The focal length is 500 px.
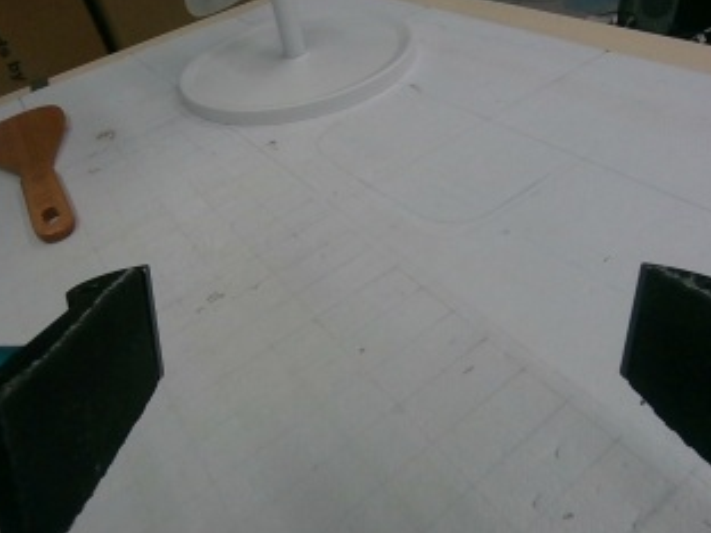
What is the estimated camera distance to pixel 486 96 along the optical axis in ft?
1.159

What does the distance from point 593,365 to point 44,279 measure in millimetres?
284

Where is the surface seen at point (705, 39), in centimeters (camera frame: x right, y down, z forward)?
(97.7, -63.5, 140.8)

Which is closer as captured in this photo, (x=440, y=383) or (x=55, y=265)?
(x=440, y=383)

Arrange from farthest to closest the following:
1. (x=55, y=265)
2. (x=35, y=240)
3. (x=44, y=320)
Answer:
1. (x=35, y=240)
2. (x=55, y=265)
3. (x=44, y=320)

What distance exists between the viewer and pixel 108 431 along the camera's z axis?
0.074m

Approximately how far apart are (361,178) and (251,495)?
0.626ft

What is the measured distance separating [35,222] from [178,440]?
0.660 ft

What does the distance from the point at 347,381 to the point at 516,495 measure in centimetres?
7.3

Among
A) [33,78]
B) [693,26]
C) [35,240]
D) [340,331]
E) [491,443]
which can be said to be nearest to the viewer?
[491,443]

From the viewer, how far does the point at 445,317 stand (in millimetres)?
218

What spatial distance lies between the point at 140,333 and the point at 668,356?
0.088 meters

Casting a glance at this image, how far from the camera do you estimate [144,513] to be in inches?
6.85

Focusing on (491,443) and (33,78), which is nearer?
(491,443)

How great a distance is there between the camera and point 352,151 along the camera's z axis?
32.7 cm

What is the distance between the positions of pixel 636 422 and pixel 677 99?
0.238 meters

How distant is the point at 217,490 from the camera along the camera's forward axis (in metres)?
0.177

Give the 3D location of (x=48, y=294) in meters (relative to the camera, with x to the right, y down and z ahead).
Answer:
(-0.169, 0.016, 0.266)

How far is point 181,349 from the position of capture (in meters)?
0.226

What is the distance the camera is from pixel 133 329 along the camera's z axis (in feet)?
0.270

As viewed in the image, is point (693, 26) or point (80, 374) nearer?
point (80, 374)

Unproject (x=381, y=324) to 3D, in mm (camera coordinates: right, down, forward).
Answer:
(11, 26, 220)

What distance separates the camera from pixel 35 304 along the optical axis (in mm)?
263
